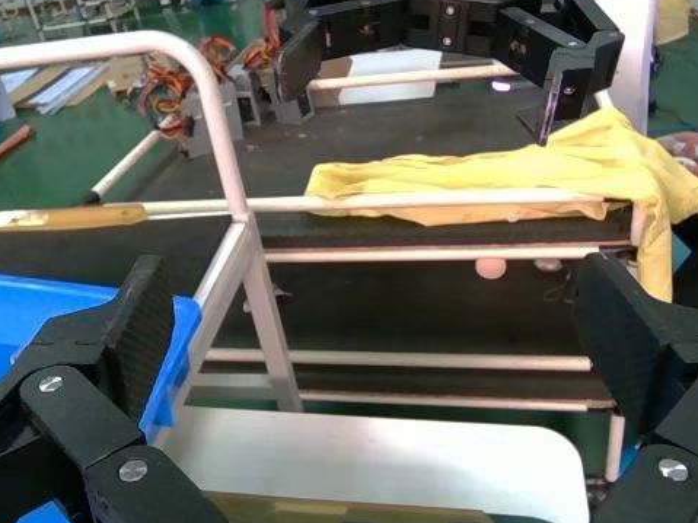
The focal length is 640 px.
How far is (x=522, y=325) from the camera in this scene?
1.484m

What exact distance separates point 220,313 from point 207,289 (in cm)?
3.2

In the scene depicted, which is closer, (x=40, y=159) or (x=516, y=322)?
(x=516, y=322)

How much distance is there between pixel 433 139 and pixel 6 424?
1410 mm

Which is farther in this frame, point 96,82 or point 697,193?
point 96,82

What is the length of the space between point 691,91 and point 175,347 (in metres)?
3.942

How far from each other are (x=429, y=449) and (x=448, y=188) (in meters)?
0.546

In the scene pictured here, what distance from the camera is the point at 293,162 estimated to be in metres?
1.440

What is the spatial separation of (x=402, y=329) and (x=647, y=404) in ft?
4.629

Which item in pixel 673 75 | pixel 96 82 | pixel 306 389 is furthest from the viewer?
pixel 96 82

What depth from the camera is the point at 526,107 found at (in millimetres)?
1556

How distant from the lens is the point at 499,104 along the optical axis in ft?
5.255

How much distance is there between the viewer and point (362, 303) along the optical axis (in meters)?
1.588

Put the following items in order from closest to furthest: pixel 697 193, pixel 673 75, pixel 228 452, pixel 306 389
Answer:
pixel 228 452, pixel 697 193, pixel 306 389, pixel 673 75

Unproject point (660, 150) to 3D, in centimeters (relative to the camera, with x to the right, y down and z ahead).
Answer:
(56.0, -20.0, 114.2)

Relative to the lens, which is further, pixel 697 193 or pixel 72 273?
pixel 697 193

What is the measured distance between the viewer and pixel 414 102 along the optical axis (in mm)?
1665

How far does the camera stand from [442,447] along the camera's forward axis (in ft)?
2.479

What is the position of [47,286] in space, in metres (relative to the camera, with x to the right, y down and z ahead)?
(-0.275, 0.022, 0.571)

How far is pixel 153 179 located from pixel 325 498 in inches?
38.36

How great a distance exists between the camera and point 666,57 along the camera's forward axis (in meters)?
4.176

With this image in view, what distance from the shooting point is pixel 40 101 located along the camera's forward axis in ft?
16.182

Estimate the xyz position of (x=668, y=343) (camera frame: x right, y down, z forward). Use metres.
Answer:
(0.058, 0.015, 0.118)
